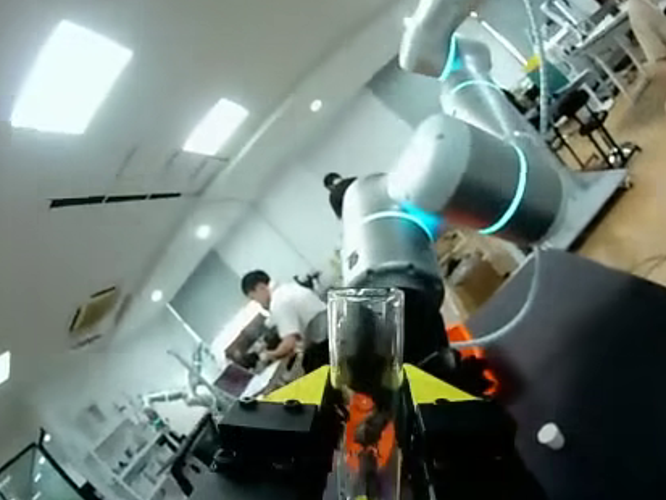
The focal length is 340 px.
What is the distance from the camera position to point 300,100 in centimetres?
379.0

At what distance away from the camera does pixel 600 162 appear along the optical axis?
2.06 meters

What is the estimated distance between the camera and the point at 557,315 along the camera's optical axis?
418mm

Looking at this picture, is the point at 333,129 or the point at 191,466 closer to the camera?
the point at 191,466

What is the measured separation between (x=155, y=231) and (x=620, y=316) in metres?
4.11

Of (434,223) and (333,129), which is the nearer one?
(434,223)

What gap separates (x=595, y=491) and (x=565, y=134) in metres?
4.30

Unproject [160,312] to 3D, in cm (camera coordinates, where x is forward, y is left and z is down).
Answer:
(569.3, 319.7, 114.7)

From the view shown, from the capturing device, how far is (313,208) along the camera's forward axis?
5.15 m

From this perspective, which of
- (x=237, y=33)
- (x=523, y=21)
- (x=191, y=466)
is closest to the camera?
(x=191, y=466)

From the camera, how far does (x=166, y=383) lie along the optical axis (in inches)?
187.18

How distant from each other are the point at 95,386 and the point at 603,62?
23.726 feet

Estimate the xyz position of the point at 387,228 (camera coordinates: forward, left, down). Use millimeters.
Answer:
(328, -53, -21)

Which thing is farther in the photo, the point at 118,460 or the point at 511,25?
the point at 511,25

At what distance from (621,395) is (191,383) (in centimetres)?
314.8

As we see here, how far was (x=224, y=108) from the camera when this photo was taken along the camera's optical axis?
284.0 centimetres

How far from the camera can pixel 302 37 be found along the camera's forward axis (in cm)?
280.7

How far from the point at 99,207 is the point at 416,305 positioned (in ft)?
9.62

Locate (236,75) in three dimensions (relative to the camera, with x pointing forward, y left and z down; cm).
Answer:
(257.2, 85.4, -147.6)

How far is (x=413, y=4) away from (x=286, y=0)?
2.37 metres

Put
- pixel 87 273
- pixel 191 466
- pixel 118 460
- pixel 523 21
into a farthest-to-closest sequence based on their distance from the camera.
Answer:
pixel 523 21 > pixel 118 460 > pixel 87 273 > pixel 191 466

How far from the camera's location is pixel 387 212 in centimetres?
34.5

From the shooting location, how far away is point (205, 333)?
5607mm
